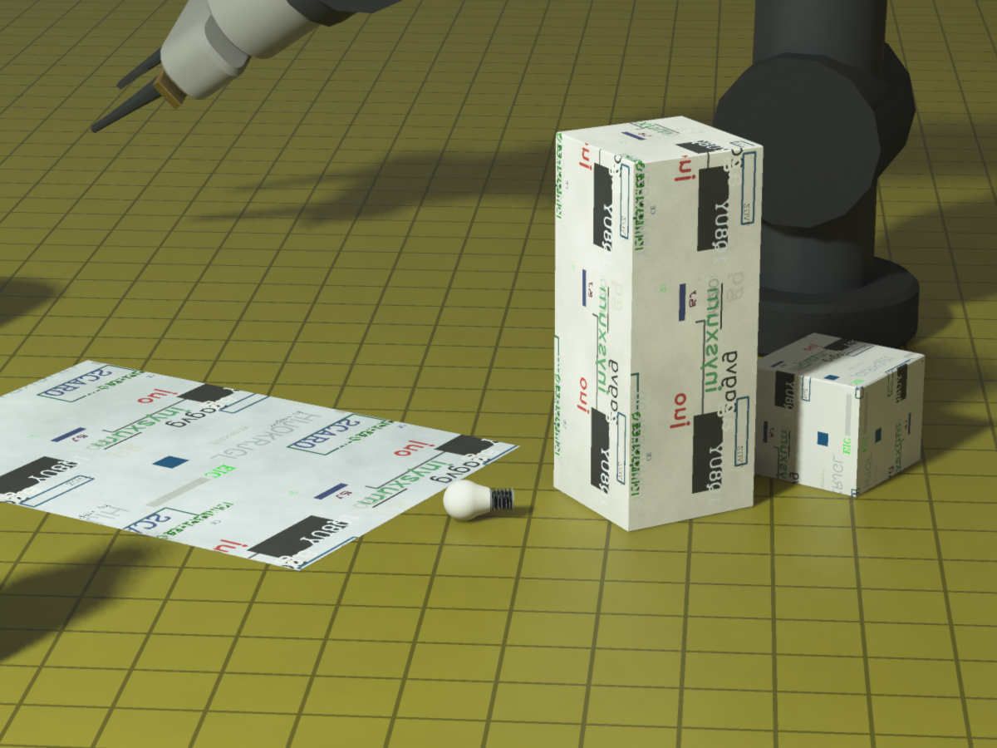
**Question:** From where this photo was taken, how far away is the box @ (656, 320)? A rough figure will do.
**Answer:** The box @ (656, 320) sits about 1.4 meters away.

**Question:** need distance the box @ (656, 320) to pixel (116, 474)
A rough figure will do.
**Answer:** roughly 0.3 meters

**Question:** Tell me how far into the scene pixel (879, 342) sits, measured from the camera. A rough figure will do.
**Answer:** Its depth is about 1.7 meters.

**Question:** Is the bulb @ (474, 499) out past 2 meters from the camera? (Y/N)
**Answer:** N

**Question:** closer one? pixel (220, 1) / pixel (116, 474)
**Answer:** Pixel (116, 474).

